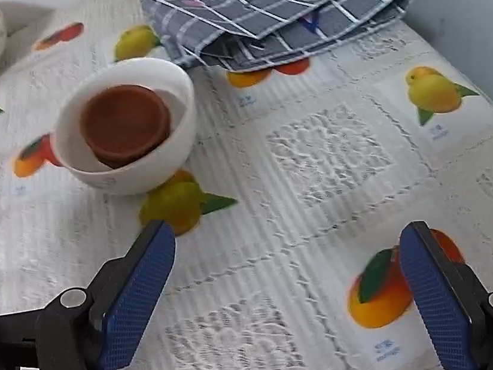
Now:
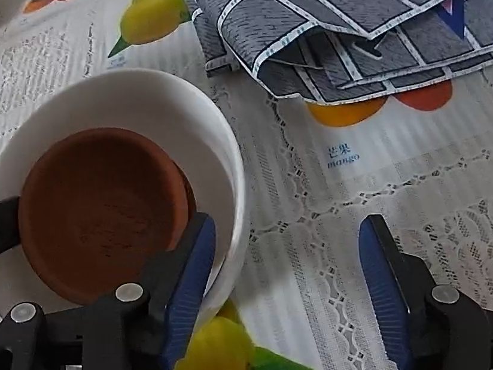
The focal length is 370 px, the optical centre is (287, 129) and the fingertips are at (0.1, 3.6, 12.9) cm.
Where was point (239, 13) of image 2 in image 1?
[188, 31]
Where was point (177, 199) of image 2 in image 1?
[162, 115]
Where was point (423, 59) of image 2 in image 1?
[290, 47]
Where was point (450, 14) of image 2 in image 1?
[309, 22]
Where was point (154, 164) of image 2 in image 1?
[150, 100]
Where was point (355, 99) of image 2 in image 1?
[250, 69]
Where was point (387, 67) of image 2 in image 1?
[268, 53]
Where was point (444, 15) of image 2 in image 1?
[305, 23]
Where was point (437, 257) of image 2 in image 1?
[298, 136]
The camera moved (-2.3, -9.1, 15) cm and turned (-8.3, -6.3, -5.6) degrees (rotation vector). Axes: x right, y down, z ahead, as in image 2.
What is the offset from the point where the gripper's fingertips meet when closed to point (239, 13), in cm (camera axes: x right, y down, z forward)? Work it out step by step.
Match in image 1: (188, 31)
Lens distortion: too large to triangulate
Estimated depth ~ 16.2 cm
Right of the camera ~ -2.2 cm
Down from the camera ~ -5.3 cm
From the fingertips = (right, down, depth) - fingertips = (-2.2, -5.3, 16.2) - (0.1, 3.6, 12.9) = (-2.3, -8.9, 3.3) cm
If I closed now, would that point be between the fingertips? no
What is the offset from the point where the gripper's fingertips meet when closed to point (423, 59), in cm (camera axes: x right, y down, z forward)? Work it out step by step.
Match in image 1: (290, 47)
Lens distortion: too large to triangulate
Estimated depth ~ 18.7 cm
Right of the camera ~ 7.3 cm
Down from the camera ~ -3.7 cm
From the fingertips = (right, down, depth) - fingertips = (7.3, -3.7, 18.7) - (0.1, 3.6, 12.9) = (7.2, -7.3, 5.8) cm
If I closed now, would that point be between the fingertips? no
